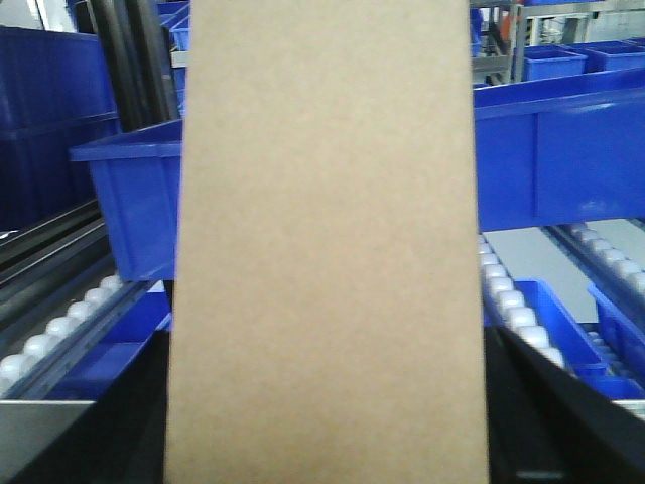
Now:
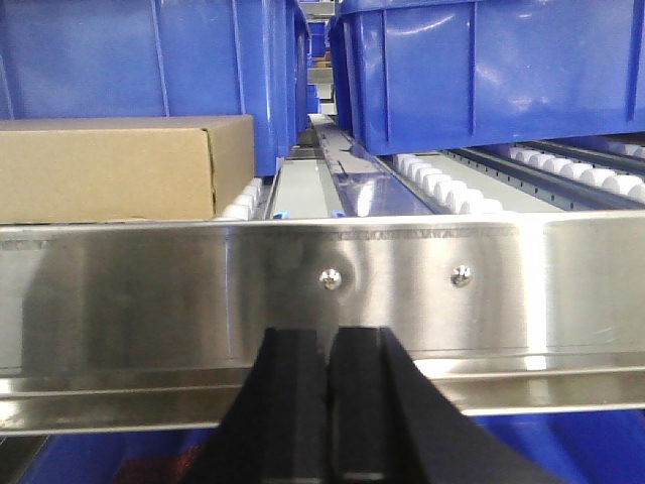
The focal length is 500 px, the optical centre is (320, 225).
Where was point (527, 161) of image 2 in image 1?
[586, 239]
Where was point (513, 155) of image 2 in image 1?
[574, 228]
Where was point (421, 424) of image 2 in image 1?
on the gripper
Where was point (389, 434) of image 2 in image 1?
on the gripper
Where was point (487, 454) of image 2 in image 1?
on the gripper
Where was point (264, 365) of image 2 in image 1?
on the gripper
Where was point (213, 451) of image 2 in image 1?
on the gripper
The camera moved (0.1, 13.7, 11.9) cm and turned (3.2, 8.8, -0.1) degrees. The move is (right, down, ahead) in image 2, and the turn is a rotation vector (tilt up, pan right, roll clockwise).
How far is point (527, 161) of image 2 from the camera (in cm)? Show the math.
Match in image 1: (586, 239)
Lens distortion: small
With the camera's turn undone = (586, 239) rotated by (-3.2, -8.8, 0.1) degrees = (495, 266)
Shift in y = 266 - 161 = 105 px
Pixels from centre = 266 - 225 = 41 px
Depth = (focal length * move down - pixels from centre * move ahead) / shift = (500 * 13.7 - 41 * 11.9) / 105 = (6850 - 487.9) / 105 = 6362.1 / 105 = 60.6 cm
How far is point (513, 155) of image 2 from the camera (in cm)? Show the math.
Match in image 1: (574, 228)
Lens distortion: small
With the camera's turn undone = (574, 228) rotated by (-3.2, -8.8, 0.1) degrees = (484, 255)
Shift in y = 255 - 155 = 100 px
Pixels from centre = 255 - 225 = 30 px
Depth = (focal length * move down - pixels from centre * move ahead) / shift = (500 * 13.7 - 30 * 11.9) / 100 = (6850 - 357) / 100 = 6493 / 100 = 64.9 cm
